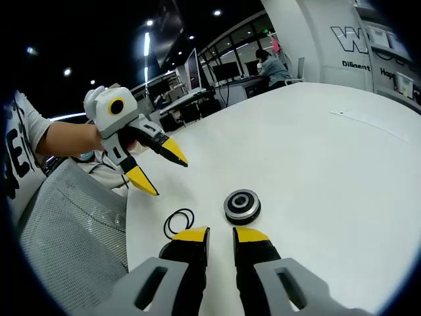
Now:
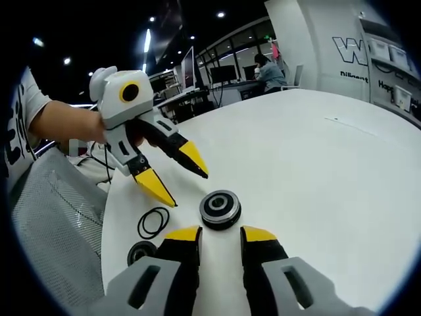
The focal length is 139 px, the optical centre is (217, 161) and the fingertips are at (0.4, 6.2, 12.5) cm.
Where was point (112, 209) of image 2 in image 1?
[133, 212]
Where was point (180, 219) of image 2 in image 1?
[205, 218]
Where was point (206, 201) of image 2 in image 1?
[230, 200]
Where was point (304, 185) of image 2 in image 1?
[314, 181]
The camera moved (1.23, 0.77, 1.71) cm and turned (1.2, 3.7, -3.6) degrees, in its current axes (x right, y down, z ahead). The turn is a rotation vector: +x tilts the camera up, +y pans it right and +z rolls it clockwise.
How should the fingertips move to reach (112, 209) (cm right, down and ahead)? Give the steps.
In image 1: (133, 212)
Lens distortion: too large to triangulate
Depth by eye ~ 19.3 cm
Right of the camera ~ -19.6 cm
Down from the camera ~ 9.0 cm
Offset = (right, down, depth) - fingertips = (-19.6, 9.0, 19.3) - (0.4, 6.2, 12.5) = (-20.0, 2.8, 6.8) cm
Is that point where the fingertips would close? no
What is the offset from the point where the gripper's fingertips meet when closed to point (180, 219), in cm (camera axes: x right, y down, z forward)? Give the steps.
In image 1: (205, 218)
Lens distortion: too large to triangulate
Depth by eye ~ 15.2 cm
Right of the camera ~ -4.4 cm
Down from the camera ~ 7.0 cm
Offset = (right, down, depth) - fingertips = (-4.4, 7.0, 15.2) - (0.4, 6.2, 12.5) = (-4.8, 0.8, 2.7) cm
Is that point where the fingertips would close? no
